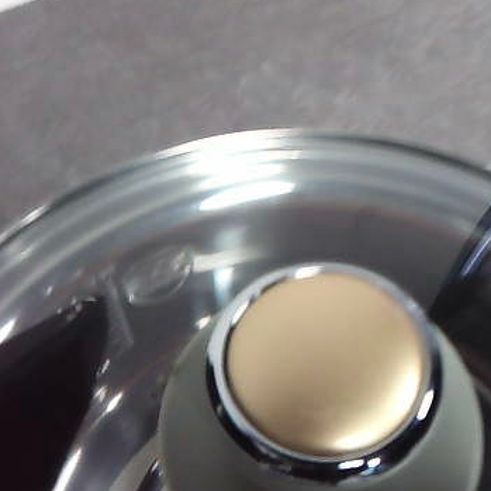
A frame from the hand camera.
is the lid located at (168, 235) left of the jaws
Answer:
Yes.
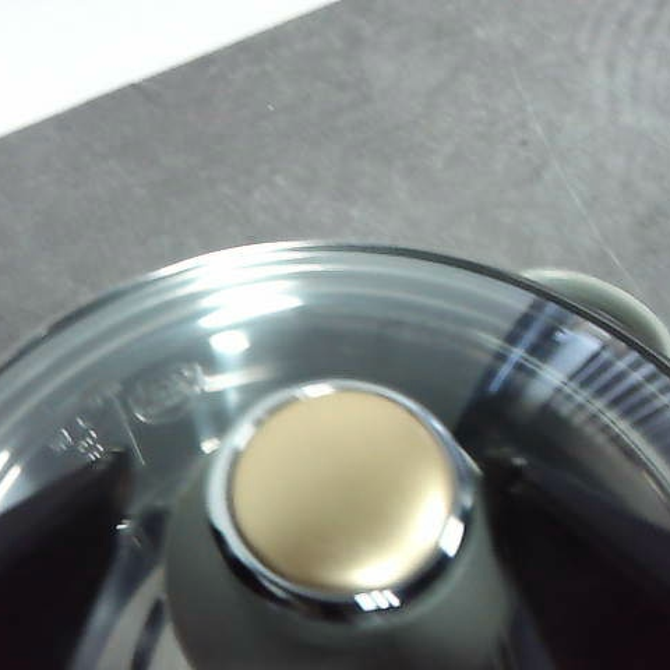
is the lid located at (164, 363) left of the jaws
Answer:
Yes.
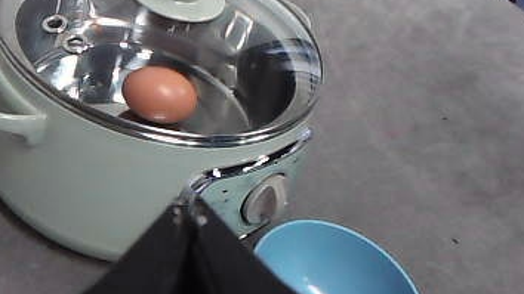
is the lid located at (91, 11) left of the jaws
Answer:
Yes.
